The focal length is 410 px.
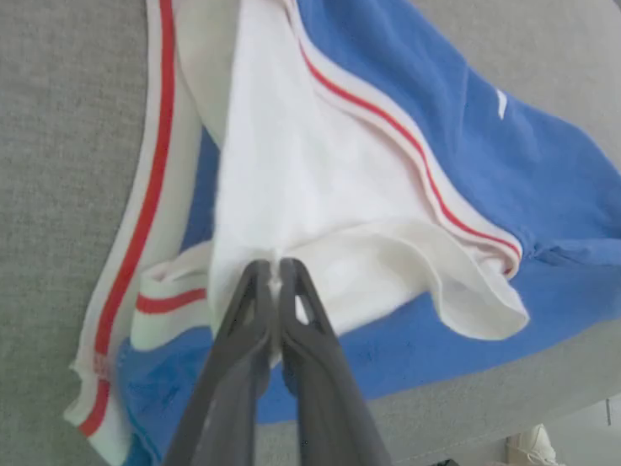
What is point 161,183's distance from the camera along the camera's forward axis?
12.7cm

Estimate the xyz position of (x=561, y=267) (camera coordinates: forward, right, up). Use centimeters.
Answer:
(26.6, 15.1, -2.1)

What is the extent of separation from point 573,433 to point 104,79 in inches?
54.72

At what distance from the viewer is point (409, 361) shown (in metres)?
0.195

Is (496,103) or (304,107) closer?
(304,107)

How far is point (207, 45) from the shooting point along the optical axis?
132mm

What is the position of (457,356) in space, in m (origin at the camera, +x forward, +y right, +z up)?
(0.216, 0.074, -0.063)

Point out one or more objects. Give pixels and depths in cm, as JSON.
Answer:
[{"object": "white sleeve", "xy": [313, 174], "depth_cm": 13.2}]

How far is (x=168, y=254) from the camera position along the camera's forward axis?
4.94 inches

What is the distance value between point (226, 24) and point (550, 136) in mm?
223

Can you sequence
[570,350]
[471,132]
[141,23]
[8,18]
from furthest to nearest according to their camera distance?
[570,350] → [471,132] → [141,23] → [8,18]

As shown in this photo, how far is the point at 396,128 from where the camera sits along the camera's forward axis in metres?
0.164

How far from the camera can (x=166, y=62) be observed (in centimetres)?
13.1

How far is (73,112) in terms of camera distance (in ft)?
0.378

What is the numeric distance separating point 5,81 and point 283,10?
0.269 feet

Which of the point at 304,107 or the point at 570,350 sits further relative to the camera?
the point at 570,350

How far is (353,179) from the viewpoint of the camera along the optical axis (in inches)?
5.78

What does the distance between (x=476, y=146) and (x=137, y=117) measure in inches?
6.76
